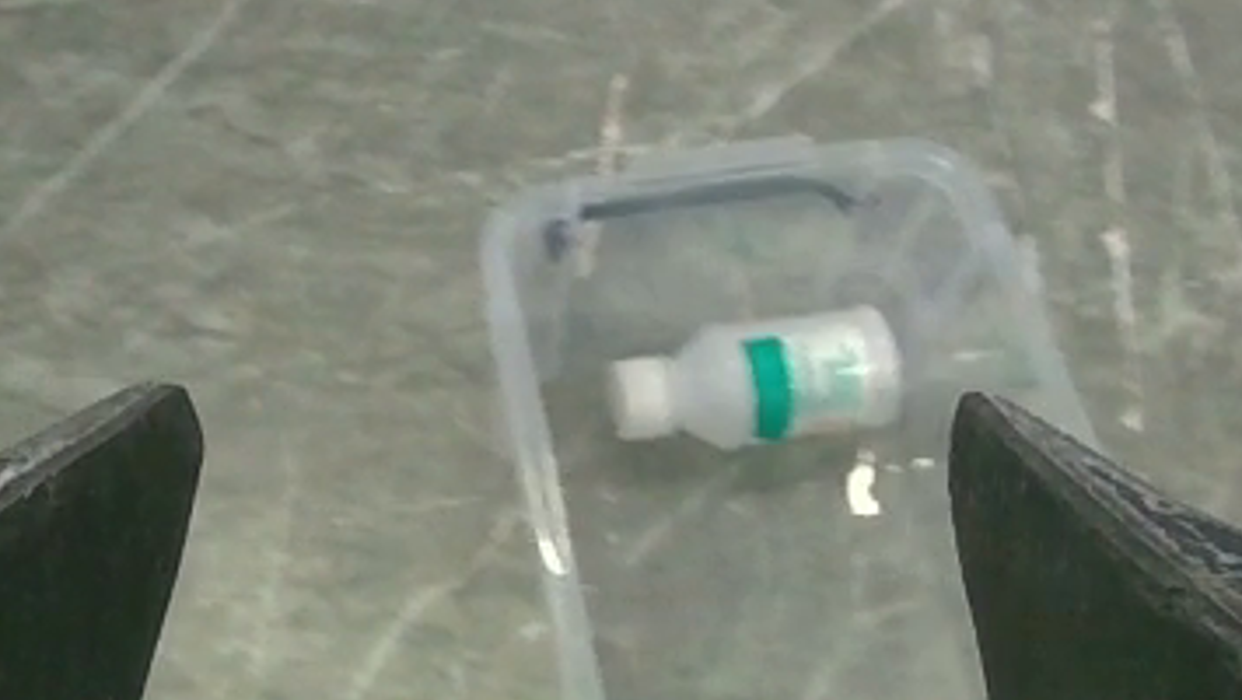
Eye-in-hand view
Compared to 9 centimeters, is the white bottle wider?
no
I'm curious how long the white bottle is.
10.5 centimeters
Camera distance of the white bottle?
48.4 centimeters
